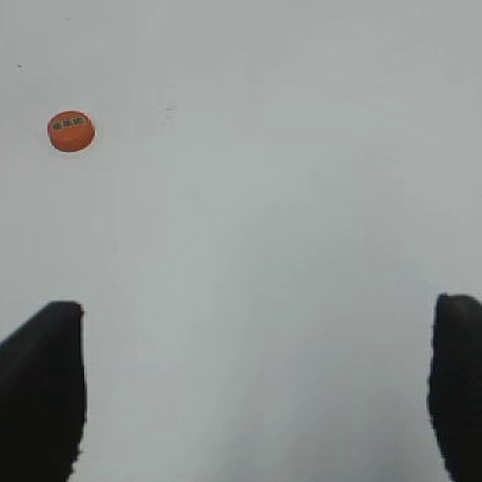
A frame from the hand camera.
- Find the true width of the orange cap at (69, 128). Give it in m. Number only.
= 0.030
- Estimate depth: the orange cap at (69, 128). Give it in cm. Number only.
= 45.3
